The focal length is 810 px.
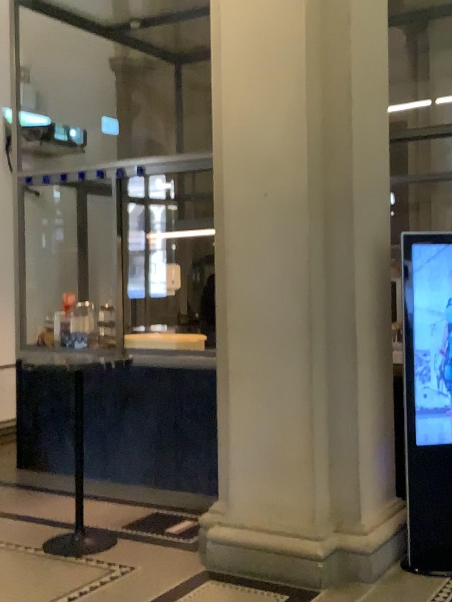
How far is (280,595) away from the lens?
4.07 m

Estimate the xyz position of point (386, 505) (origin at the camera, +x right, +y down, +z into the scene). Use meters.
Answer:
(0.92, 1.18, 4.66)

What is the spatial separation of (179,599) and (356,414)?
130cm

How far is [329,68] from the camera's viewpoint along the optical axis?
4.27 metres

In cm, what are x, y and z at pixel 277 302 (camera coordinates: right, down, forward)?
(27, 1, 432)

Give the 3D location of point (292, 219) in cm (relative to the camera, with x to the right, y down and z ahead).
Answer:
(35, -44, 428)

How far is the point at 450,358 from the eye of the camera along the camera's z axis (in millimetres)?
4457

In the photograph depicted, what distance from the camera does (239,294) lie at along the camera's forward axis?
448 cm

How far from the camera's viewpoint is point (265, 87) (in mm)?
4341

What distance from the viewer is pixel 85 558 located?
464 centimetres

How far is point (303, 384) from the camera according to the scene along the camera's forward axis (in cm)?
434

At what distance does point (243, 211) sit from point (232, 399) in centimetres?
105

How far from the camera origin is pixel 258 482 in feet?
14.6

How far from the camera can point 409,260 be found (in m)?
4.43
